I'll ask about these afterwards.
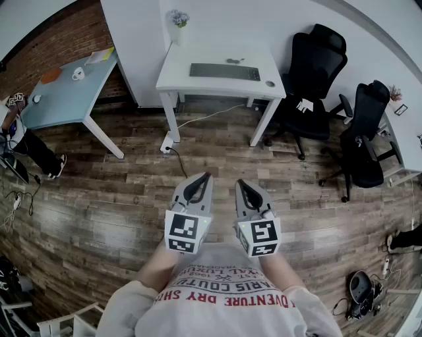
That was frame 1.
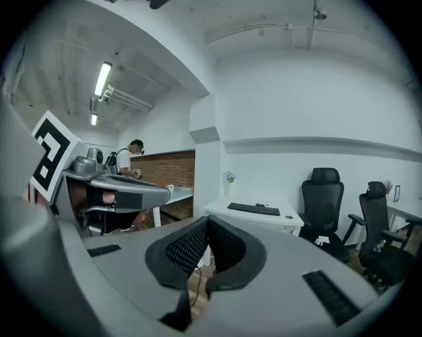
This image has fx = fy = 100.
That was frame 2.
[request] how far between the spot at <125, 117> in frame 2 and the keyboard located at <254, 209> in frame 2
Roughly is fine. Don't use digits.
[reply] Four hundred ninety-eight centimetres.
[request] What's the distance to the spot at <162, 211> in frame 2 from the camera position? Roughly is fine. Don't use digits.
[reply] Two hundred five centimetres.
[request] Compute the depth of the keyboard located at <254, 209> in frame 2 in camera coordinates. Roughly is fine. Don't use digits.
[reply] Seventy-eight centimetres.
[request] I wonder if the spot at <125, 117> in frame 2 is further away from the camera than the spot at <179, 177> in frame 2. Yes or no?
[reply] Yes.
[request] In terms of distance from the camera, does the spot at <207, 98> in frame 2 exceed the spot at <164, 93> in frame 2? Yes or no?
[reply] No.
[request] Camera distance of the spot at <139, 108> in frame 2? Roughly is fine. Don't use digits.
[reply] Two hundred twenty-four centimetres.
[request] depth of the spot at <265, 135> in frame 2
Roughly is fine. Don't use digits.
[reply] One hundred three centimetres.
